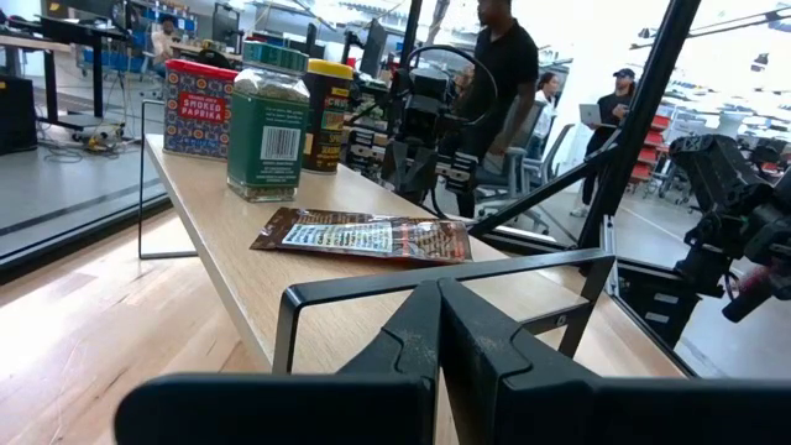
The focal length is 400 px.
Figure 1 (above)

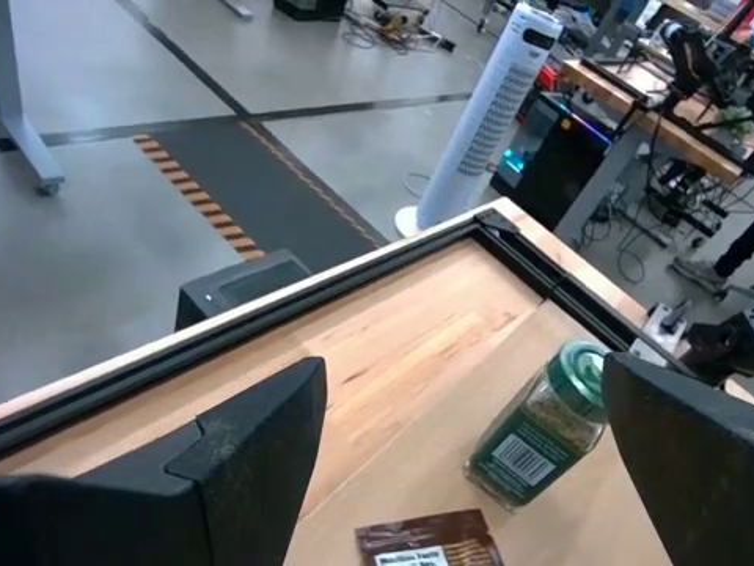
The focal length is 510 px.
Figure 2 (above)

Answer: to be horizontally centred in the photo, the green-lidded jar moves left.
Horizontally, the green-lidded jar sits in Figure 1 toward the left.
